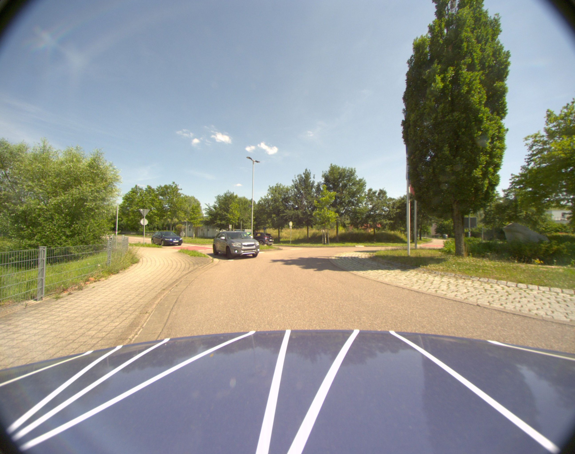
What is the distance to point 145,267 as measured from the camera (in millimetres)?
8588

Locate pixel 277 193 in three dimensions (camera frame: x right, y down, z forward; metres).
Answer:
(-1.85, -5.70, 32.62)

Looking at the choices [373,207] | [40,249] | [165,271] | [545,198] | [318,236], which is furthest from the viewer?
[318,236]

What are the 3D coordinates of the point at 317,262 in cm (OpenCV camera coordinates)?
(146, 169, 1029)

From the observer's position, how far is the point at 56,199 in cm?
1128

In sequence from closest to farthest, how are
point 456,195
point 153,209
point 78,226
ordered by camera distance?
point 456,195, point 78,226, point 153,209

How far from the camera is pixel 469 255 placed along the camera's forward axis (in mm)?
8731

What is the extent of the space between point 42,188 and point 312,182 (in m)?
28.1

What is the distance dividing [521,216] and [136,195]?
72.1 metres

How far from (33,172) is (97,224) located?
3.80 metres

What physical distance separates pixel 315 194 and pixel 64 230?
29.0 metres

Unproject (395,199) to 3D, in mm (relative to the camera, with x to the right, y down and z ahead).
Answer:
(17761, -5001, 33684)

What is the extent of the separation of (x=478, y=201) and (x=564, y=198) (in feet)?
82.0

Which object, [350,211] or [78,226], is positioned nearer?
[78,226]

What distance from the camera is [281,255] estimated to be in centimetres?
1334

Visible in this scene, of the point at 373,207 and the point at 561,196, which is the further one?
the point at 373,207

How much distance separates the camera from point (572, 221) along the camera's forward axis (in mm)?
19349

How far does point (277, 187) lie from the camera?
3522 cm

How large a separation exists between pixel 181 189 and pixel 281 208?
2648 cm

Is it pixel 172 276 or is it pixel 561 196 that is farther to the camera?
pixel 561 196

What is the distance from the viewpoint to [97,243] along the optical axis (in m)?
12.3

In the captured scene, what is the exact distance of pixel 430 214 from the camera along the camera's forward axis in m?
8.14

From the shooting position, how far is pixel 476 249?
8.86 meters
